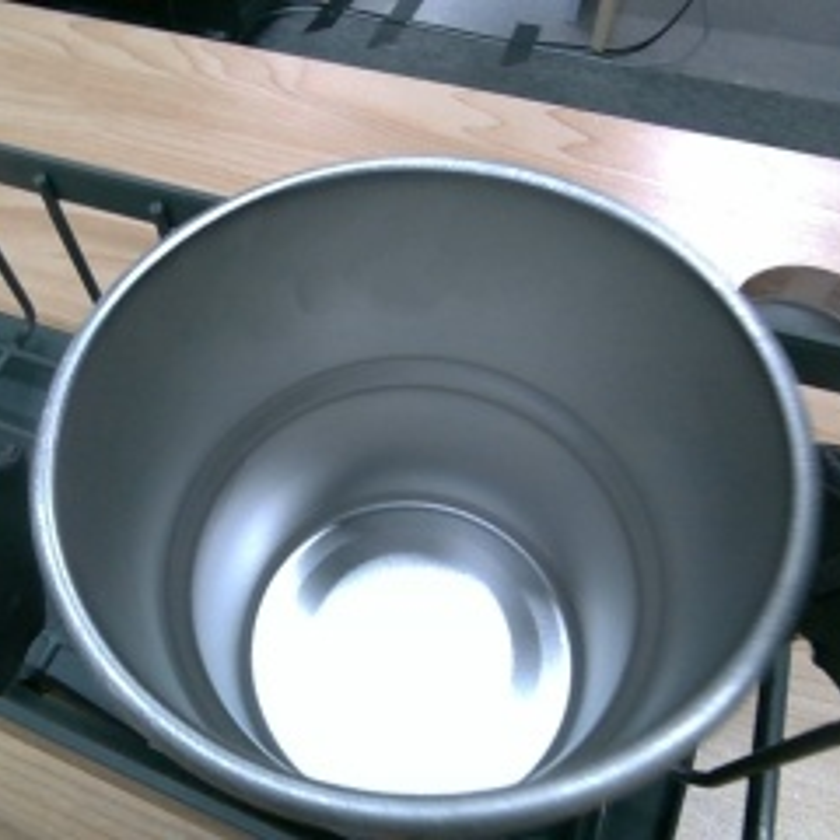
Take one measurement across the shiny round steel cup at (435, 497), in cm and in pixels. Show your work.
True size ≈ 6.7 cm
Edge pixels: (36, 497), (813, 497)
Size in the image = 813 - 36 = 777 px
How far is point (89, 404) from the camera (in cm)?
8.2
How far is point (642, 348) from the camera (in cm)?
9.6
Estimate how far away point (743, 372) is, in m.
0.081
